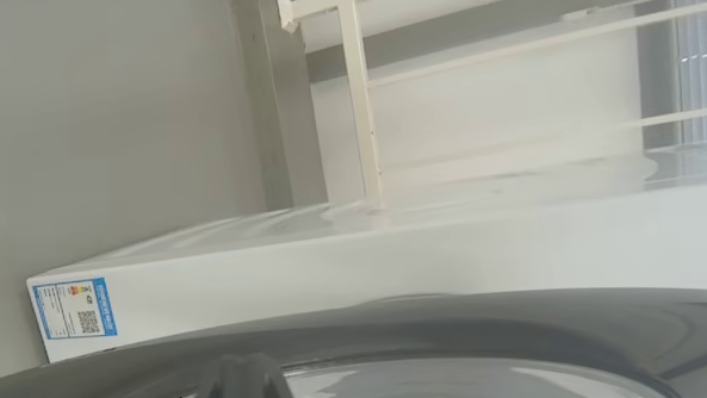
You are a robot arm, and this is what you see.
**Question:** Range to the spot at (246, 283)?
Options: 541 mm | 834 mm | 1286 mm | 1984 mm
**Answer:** 541 mm

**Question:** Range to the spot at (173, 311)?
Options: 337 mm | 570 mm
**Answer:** 570 mm

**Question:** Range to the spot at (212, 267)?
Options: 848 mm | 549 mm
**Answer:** 549 mm

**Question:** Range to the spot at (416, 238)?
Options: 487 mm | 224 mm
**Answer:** 487 mm

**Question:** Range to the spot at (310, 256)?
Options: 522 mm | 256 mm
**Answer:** 522 mm

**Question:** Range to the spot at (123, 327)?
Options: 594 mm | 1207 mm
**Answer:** 594 mm

